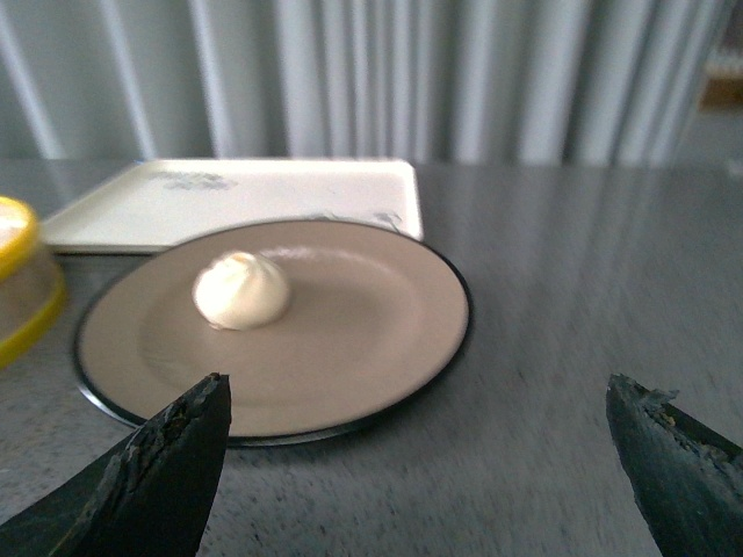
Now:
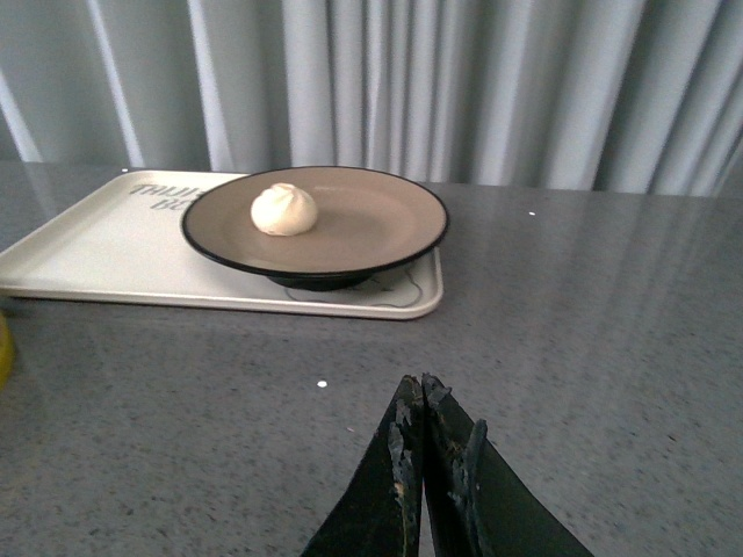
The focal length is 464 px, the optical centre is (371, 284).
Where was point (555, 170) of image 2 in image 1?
[525, 146]
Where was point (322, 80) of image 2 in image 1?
[314, 72]
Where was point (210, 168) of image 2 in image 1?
[217, 155]
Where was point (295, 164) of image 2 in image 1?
[293, 149]
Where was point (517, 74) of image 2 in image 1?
[485, 60]
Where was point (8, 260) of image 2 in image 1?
[53, 226]
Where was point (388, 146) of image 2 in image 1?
[375, 130]
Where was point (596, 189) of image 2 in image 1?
[565, 158]
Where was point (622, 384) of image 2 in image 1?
[570, 295]
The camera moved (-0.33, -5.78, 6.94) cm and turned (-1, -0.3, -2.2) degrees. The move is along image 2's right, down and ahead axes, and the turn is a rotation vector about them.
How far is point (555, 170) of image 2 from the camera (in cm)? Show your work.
Match in image 1: (525, 146)
Lens distortion: small
With the camera's turn undone = (525, 146) rotated by (1, 0.3, 2.2) degrees = (534, 143)
Disparity in y = 143 - 170 = -27 px
Pixels from centre = 143 - 284 = -141 px
Depth = (focal length × move down - pixels from centre × move ahead) / disparity = (464 × (-5.78) - (-141) × 6.94) / (-27) = (-2681.92 - (-978.54)) / (-27) = -1703.38 / (-27) = 63.1 cm
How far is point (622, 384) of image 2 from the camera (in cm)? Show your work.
Match in image 1: (570, 295)
Lens distortion: small
With the camera's turn undone = (570, 295) rotated by (1, 0.3, 2.2) degrees = (572, 295)
Disparity in y = 295 - 384 = -89 px
Pixels from centre = 295 - 284 = 11 px
Depth = (focal length × move down - pixels from centre × move ahead) / disparity = (464 × (-5.78) - 11 × 6.94) / (-89) = (-2681.92 - 76.34) / (-89) = -2758.26 / (-89) = 31.0 cm
